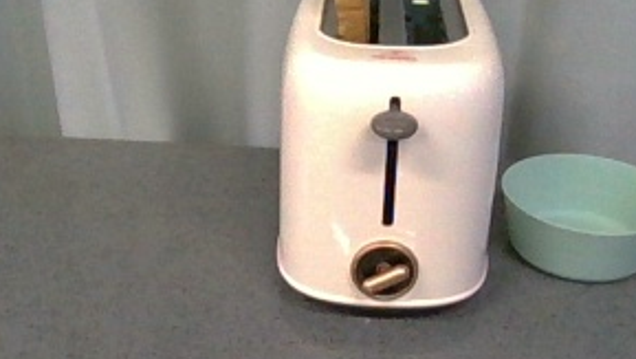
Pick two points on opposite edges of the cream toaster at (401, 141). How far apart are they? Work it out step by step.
Physical size ≈ 12.3 cm
Edge pixels: (283, 138), (498, 145)
Size in the image = √((498 − 283)² + (145 − 138)²) = 215 px
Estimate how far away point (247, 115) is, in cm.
77.6
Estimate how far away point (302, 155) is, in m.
0.505
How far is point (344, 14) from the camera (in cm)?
53.3
